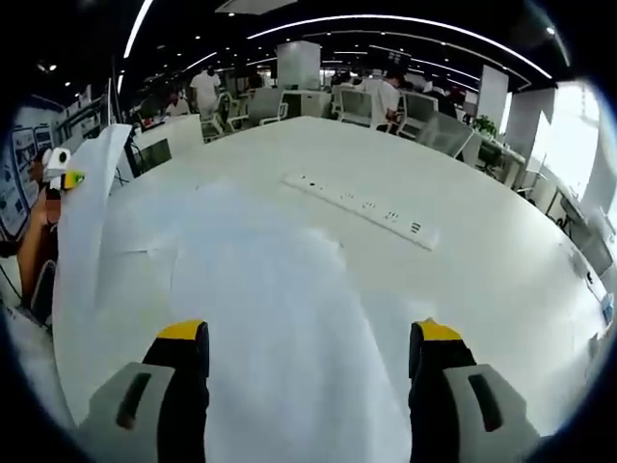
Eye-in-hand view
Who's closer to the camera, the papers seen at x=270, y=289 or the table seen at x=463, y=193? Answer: The papers is closer to the camera.
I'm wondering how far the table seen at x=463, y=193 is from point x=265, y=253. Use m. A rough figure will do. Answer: Close to 0.47 metres.
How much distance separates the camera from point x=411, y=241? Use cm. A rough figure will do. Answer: Depth: 26 centimetres.
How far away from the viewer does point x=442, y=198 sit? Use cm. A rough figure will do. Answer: The depth is 36 centimetres.
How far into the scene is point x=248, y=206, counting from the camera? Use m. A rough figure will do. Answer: Somewhere near 0.32 metres.
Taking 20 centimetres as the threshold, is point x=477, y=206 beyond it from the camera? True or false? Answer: true
